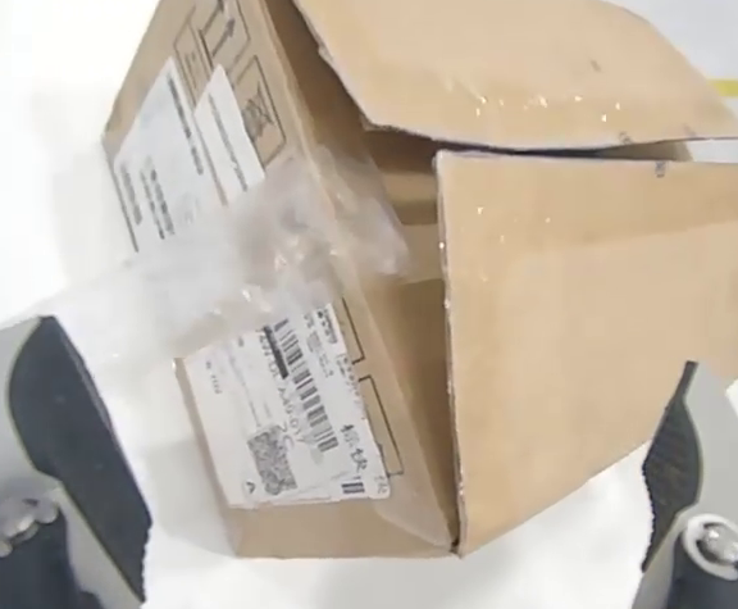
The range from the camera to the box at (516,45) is 26 centimetres.
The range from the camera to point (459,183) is 17 centimetres.
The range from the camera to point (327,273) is 19 centimetres.
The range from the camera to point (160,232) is 29 centimetres.
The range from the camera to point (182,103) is 25 centimetres.
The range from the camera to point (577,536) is 46 centimetres.
